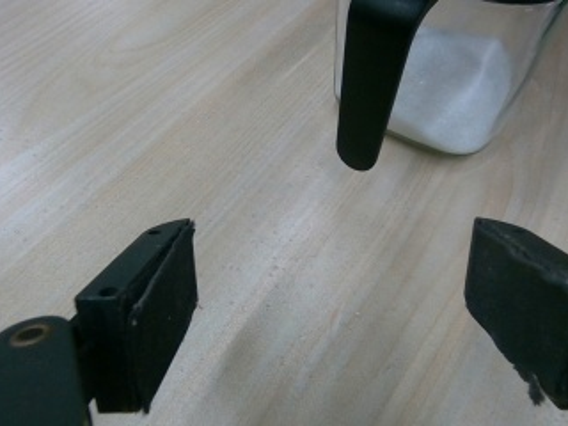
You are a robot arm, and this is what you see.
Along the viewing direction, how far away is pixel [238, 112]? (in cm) 18.2 cm
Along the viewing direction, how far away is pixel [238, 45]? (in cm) 20.9 cm
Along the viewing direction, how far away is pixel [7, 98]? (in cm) 20.0 cm
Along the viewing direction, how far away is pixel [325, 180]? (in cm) 15.8 cm
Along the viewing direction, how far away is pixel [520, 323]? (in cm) 7.5 cm
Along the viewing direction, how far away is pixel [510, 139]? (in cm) 16.2 cm
